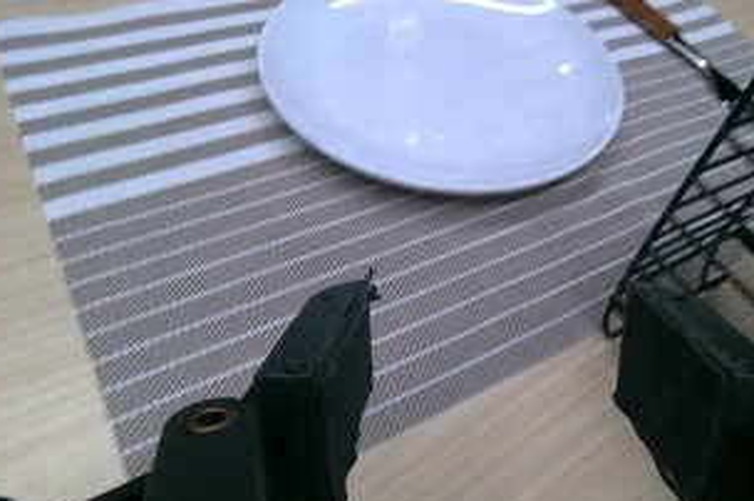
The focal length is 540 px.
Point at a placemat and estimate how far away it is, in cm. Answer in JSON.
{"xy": [212, 221], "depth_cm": 23.9}
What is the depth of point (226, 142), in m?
0.266
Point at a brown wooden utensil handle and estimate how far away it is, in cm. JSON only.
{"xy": [663, 28], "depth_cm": 36.5}
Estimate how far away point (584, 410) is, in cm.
21.5
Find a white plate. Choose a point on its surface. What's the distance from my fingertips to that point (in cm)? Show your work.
Where the fingertips would meet: pixel (499, 333), depth ≈ 11.4 cm
White plate: pixel (455, 93), depth ≈ 30.4 cm
Ahead = object depth - fingertip depth = 30.4 - 11.4 = 19.0 cm
Right of the fingertips ≈ -0.9 cm
Down from the fingertips ≈ -12.3 cm
Straight-line distance = √(ahead² + right² + down²) = √(19.0² + (-0.9)² + (-12.3)²) = 22.7 cm
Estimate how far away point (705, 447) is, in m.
0.076
